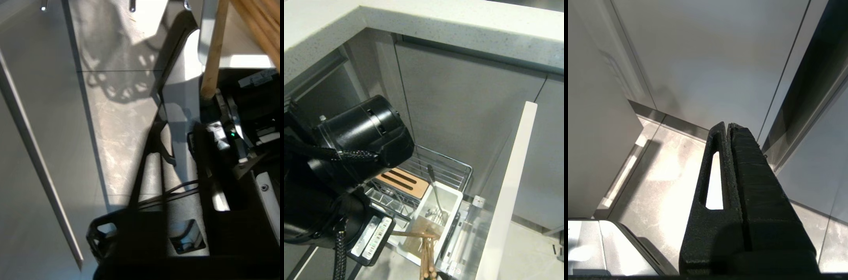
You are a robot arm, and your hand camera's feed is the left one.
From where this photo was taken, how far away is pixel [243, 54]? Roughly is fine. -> roughly 0.19 metres
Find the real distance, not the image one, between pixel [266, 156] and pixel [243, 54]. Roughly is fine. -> roughly 0.23 metres
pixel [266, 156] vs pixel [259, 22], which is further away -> pixel [266, 156]
